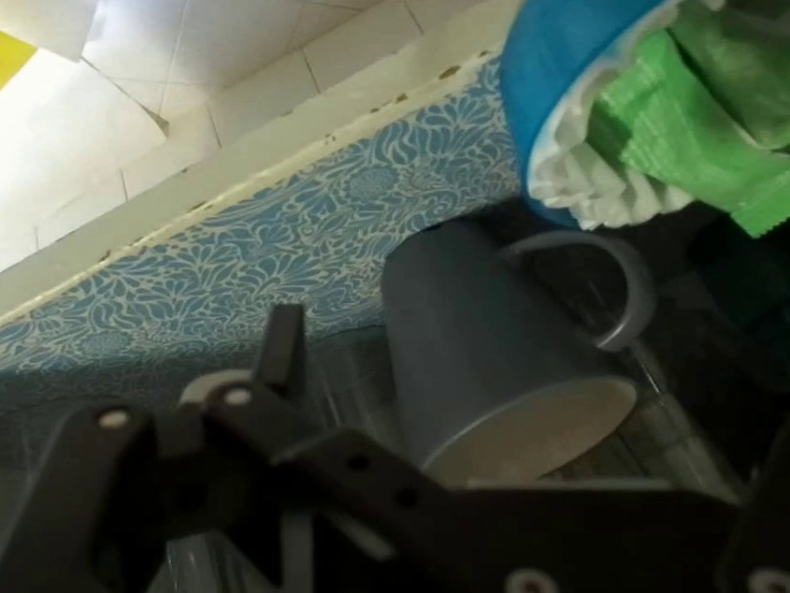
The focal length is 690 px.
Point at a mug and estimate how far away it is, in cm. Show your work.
Pixel: (473, 339)
Opposite edges: (390, 352), (619, 352)
Apparent span = 619 − 390 = 229 px
True span ≈ 9.4 cm
Distance = focal length × true span ÷ apparent span = 690 × 9.4 ÷ 229 = 28.3 cm
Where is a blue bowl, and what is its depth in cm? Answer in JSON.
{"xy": [605, 22], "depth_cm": 18.4}
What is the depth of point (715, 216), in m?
0.43
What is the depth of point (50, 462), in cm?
9.7
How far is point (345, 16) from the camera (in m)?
0.66
